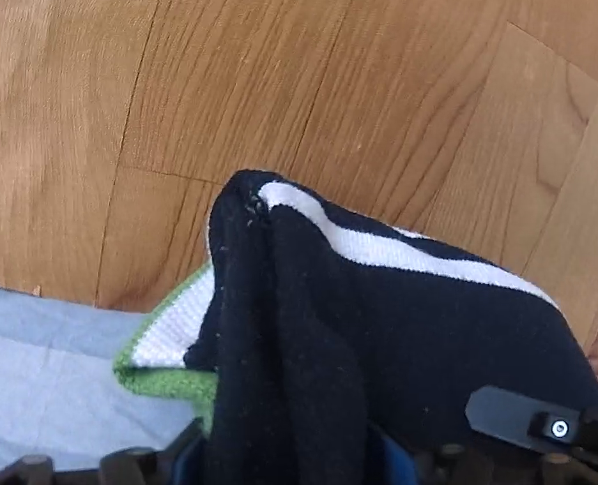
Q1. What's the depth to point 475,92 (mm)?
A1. 246 millimetres.

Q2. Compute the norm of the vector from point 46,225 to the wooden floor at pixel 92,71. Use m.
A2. 0.082 metres.

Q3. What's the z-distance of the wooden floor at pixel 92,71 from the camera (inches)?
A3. 7.9 inches.

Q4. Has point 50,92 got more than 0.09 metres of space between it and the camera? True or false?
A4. True.

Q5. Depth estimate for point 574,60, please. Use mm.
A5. 246 millimetres.

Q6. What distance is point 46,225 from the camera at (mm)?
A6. 224 millimetres.

